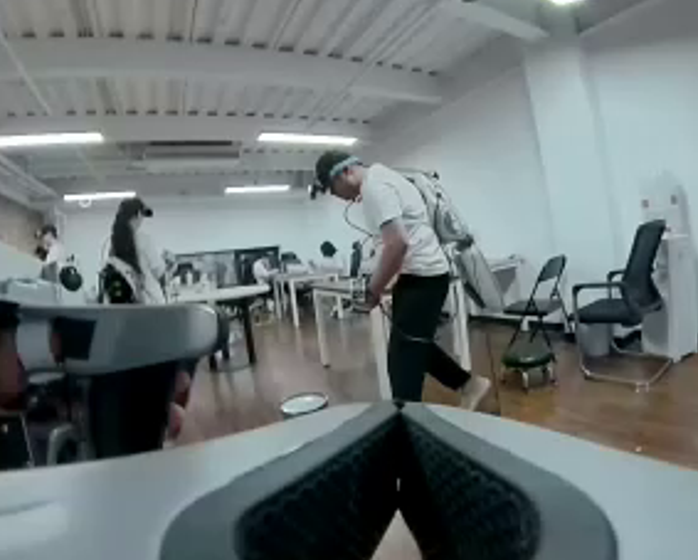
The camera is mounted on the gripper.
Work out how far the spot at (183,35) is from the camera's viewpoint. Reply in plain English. About 8.8 ft from the camera.
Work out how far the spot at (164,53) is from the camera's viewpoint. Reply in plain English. About 8.8 ft from the camera.
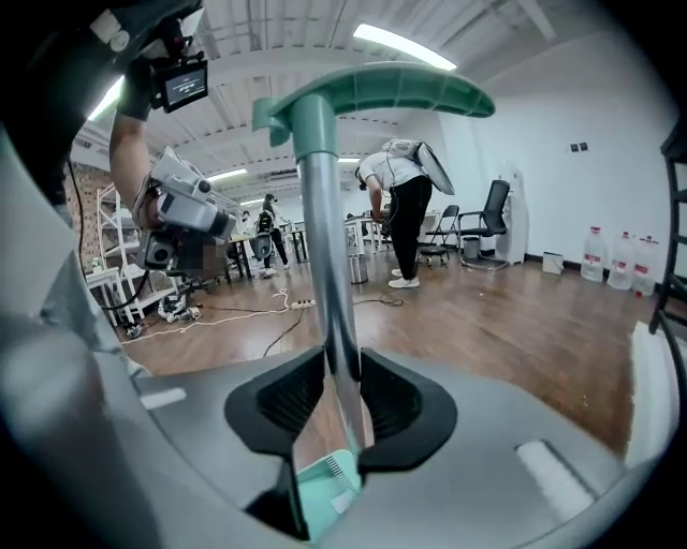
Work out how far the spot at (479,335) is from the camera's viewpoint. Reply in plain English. About 2.1 ft from the camera.
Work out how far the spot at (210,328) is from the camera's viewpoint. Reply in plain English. About 3.6 ft from the camera.
